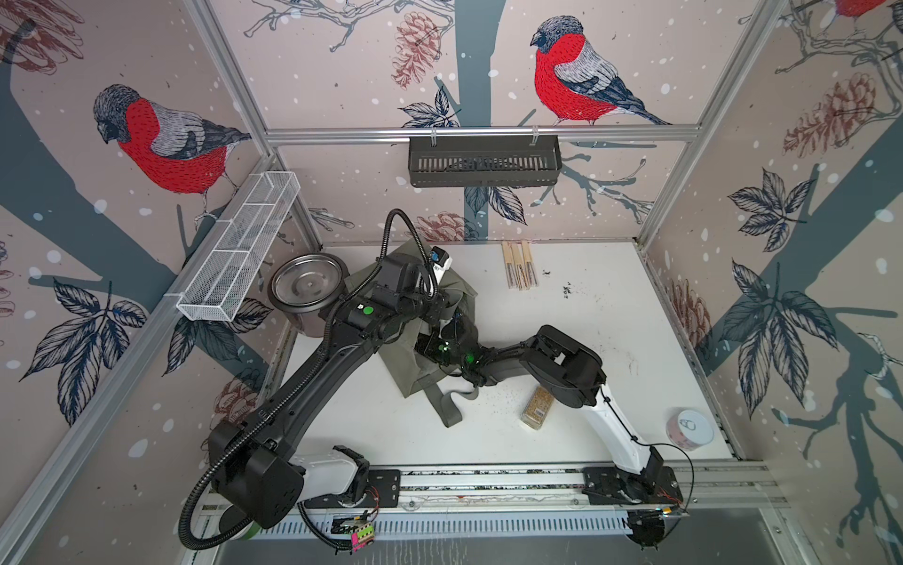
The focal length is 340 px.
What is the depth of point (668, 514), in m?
0.710
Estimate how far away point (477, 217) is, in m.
1.205
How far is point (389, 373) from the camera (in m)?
0.913
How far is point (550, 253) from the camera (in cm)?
121.6
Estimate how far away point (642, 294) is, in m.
1.082
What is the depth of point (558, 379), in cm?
56.6
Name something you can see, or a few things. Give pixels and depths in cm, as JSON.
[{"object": "white round tin can", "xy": [686, 430], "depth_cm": 77.4}, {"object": "pink circuit board", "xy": [361, 532], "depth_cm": 67.9}, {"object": "aluminium mounting rail", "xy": [707, 486], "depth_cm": 76.3}, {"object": "white wire mesh basket", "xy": [251, 226], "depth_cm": 84.5}]
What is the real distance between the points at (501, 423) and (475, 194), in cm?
69.7
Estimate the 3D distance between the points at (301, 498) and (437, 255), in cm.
44.2
